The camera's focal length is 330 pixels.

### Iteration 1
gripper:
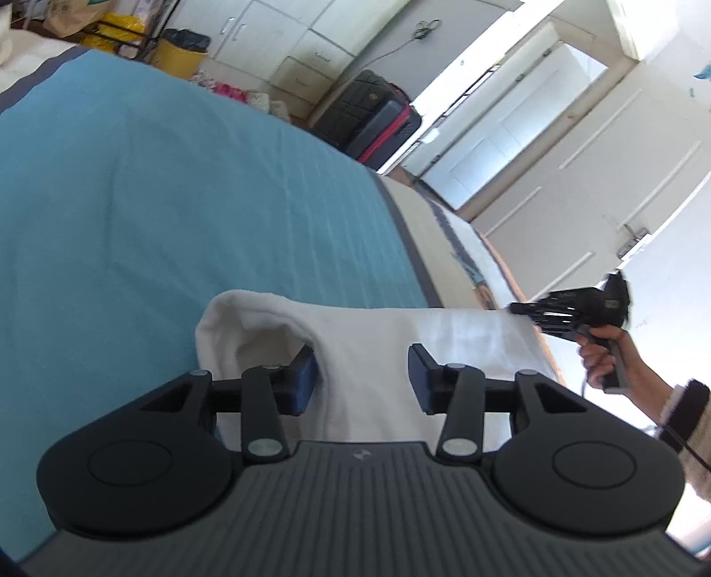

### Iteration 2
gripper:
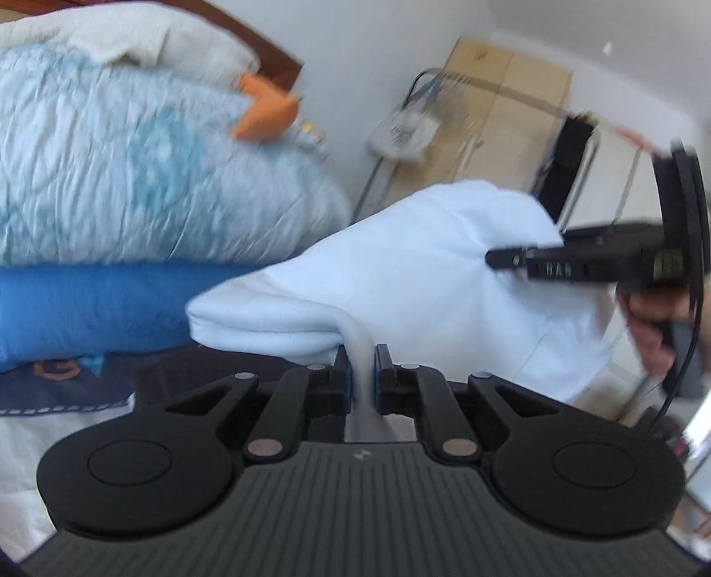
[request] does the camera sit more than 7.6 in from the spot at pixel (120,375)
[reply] Yes.
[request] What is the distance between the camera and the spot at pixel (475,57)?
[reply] 65.9 in.
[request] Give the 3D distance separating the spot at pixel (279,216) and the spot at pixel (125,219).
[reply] 7.3 in.
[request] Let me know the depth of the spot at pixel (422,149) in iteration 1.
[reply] 106.8 in.
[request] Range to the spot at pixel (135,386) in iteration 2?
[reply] 9.3 in.
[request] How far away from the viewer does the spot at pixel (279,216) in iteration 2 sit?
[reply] 15.3 in.
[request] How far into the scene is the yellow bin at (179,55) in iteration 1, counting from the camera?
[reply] 35.4 in.
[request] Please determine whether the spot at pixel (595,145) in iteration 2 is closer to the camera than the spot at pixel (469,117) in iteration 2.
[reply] Yes.
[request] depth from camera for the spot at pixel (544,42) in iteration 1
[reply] 78.1 in.
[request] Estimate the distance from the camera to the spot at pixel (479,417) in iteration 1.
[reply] 2.8 in.
